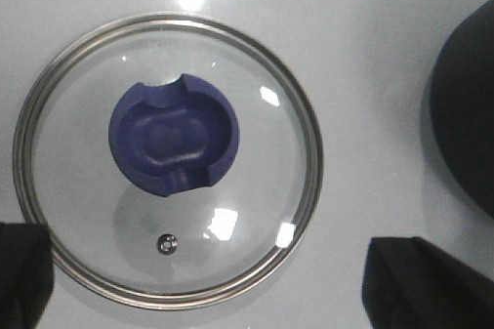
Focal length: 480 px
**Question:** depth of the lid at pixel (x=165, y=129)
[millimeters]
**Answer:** That's 233 mm.

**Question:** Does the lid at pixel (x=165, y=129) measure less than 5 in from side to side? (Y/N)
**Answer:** N

